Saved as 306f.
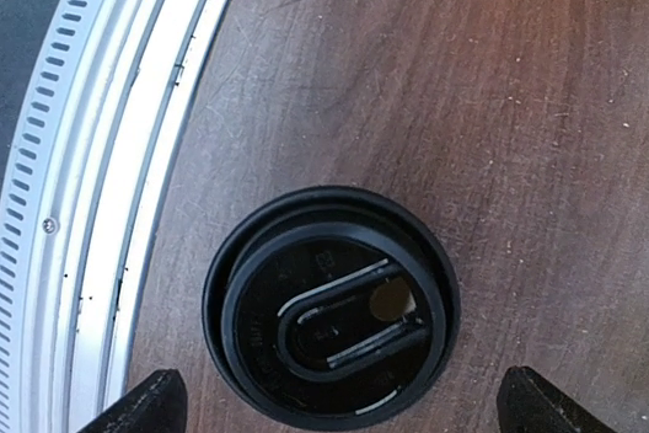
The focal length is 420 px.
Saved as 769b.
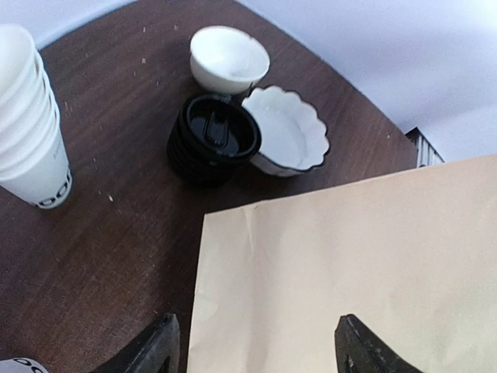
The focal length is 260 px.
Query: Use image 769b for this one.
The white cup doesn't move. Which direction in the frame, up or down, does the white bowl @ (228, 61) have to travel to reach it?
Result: Down
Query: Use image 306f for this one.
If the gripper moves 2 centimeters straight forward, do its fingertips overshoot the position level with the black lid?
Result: No
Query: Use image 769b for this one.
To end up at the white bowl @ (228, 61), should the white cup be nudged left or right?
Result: Right
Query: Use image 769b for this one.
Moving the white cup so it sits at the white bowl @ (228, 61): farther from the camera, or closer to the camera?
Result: Farther
